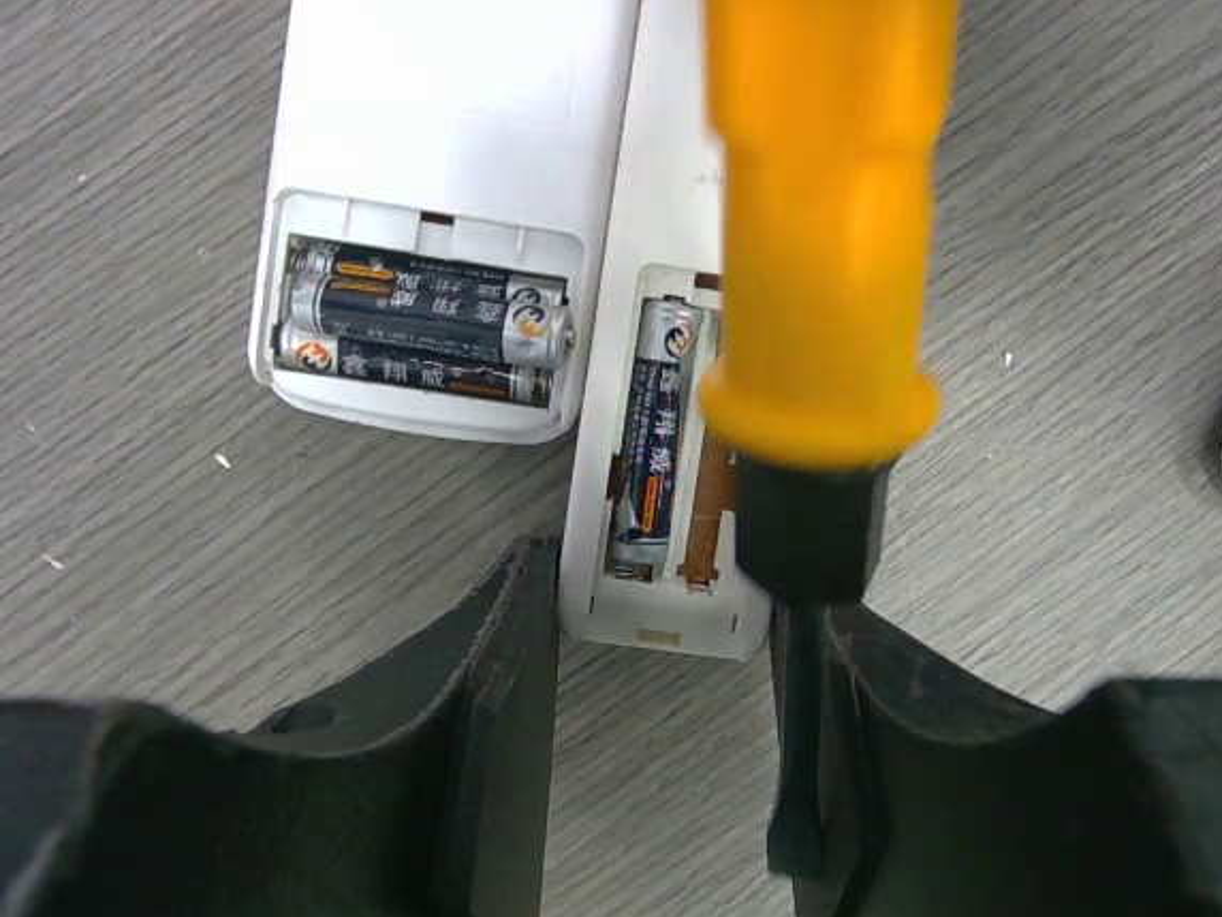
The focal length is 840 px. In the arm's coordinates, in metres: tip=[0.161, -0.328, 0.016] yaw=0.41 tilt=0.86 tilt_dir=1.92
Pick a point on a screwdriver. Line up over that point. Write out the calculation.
Screwdriver: pixel (827, 37)
Going straight down, the gripper lands at: (666, 566)
Gap right in the image ≈ 0.004 m
Gap up in the image ≈ 0.047 m
Image right, in the arm's axes = (cos(yaw), sin(yaw)) = (cos(0.41), sin(0.41)) = (0.917, 0.399)
Image up, in the arm's axes = (-sin(yaw), cos(yaw)) = (-0.399, 0.917)
Move = gap right × image right + gap up × image up = 0.004 × (0.917, 0.399) + 0.047 × (-0.399, 0.917) = (-0.015, 0.045) m
Goal = tip + move = (0.161, -0.328) + (-0.015, 0.045) = (0.146, -0.283) m
Length of the move = √((-0.015)² + 0.045²) = 0.047 m
Lined up before moving (within 0.02 m)? 0.047 ≥ 0.02, so no
